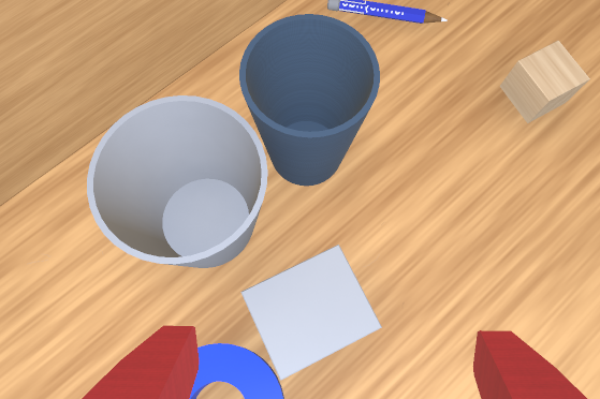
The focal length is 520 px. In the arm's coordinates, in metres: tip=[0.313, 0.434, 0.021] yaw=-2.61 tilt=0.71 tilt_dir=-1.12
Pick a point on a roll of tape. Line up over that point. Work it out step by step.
Roll of tape: pixel (251, 386)
Spot straight below the gripper: (317, 353)
Error right in the picture ~ -0.034 m
Error up in the picture ~ -0.016 m
Picture right, in the arm's axes = (cos(yaw), sin(yaw)) = (cos(-2.61), sin(-2.61)) = (-0.862, -0.507)
Picture up, in the arm's axes = (-sin(yaw), cos(yaw)) = (0.507, -0.862)
Move = error right * picture right + error up * picture up = -0.034 * (-0.862, -0.507) + (-0.016) * (0.507, -0.862) = (0.021, 0.031) m
New position = tip + move = (0.313, 0.434) + (0.021, 0.031) = (0.334, 0.465) m
Distance to move = sqrt(0.021**2 + 0.031**2) = 0.037 m
Lined up to begin with (within 0.02 m)? 0.037 >= 0.02, so no
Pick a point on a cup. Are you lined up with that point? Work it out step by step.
Cup: pixel (178, 182)
Spot straight below the gripper: (317, 353)
Error right in the picture ~ -0.085 m
Error up in the picture ~ 0.100 m
Picture right, in the arm's axes = (cos(yaw), sin(yaw)) = (cos(-2.61), sin(-2.61)) = (-0.862, -0.507)
Picture up, in the arm's axes = (-sin(yaw), cos(yaw)) = (0.507, -0.862)
Move = error right * picture right + error up * picture up = -0.085 * (-0.862, -0.507) + 0.100 * (0.507, -0.862) = (0.124, -0.043) m
New position = tip + move = (0.313, 0.434) + (0.124, -0.043) = (0.437, 0.391) m
Distance to move = sqrt(0.124**2 + (-0.043)**2) = 0.131 m
Lined up (within 0.02 m)? 0.131 >= 0.02, so no
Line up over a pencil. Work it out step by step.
Pencil: pixel (381, 10)
Spot straight below the gripper: (317, 353)
Error right in the picture ~ 0.045 m
Error up in the picture ~ 0.234 m
Picture right, in the arm's axes = (cos(yaw), sin(yaw)) = (cos(-2.61), sin(-2.61)) = (-0.862, -0.507)
Picture up, in the arm's axes = (-sin(yaw), cos(yaw)) = (0.507, -0.862)
Move = error right * picture right + error up * picture up = 0.045 * (-0.862, -0.507) + 0.234 * (0.507, -0.862) = (0.080, -0.225) m
New position = tip + move = (0.313, 0.434) + (0.080, -0.225) = (0.393, 0.209) m
Distance to move = sqrt(0.080**2 + (-0.225)**2) = 0.239 m
Lined up to begin with (within 0.02 m)? 0.239 >= 0.02, so no
